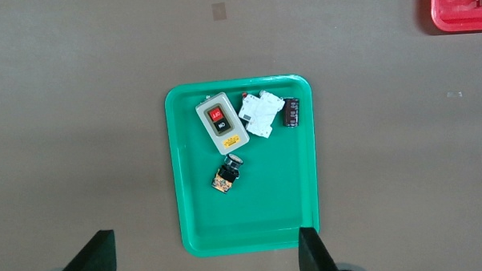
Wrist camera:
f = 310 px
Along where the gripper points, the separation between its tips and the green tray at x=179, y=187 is 40.3 centimeters.
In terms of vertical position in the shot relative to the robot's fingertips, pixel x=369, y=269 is further down.
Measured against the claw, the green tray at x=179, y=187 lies left.
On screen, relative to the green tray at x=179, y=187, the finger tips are lower.
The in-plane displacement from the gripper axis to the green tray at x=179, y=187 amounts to 8.0 centimeters left and 10.3 centimeters down.
